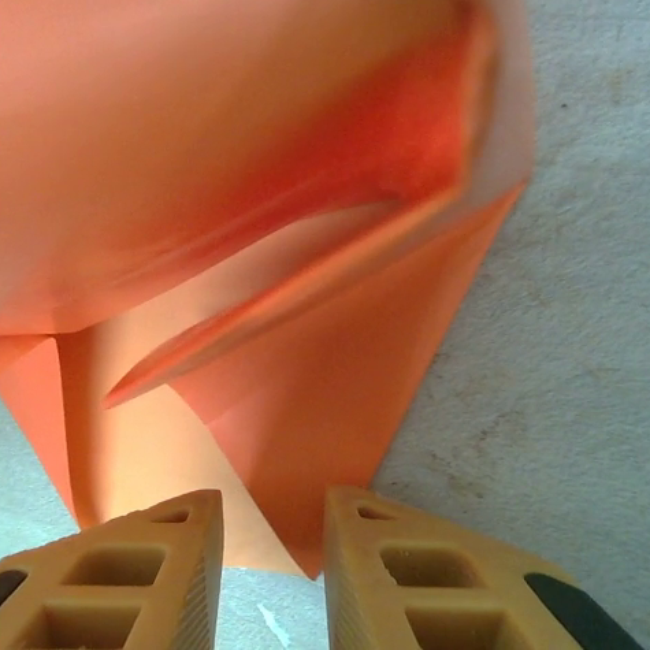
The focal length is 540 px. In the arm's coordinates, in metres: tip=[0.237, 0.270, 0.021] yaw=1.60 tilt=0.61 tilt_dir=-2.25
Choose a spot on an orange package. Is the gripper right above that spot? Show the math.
Orange package: pixel (197, 222)
Spot straight below the gripper: (291, 499)
Gap right in the image ≈ -0.007 m
Gap up in the image ≈ 0.049 m
Image right, in the arm's axes = (cos(yaw), sin(yaw)) = (cos(1.60), sin(1.60)) = (-0.029, 1.000)
Image up, in the arm's axes = (-sin(yaw), cos(yaw)) = (-1.000, -0.029)
Move = gap right × image right + gap up × image up = -0.007 × (-0.029, 1.000) + 0.049 × (-1.000, -0.029) = (-0.049, -0.008) m
Target = tip + move = (0.237, 0.270) + (-0.049, -0.008) = (0.188, 0.262) m
Distance to move = √((-0.049)² + (-0.008)²) = 0.050 m
Lined up (within 0.02 m)? 0.050 ≥ 0.02, so no
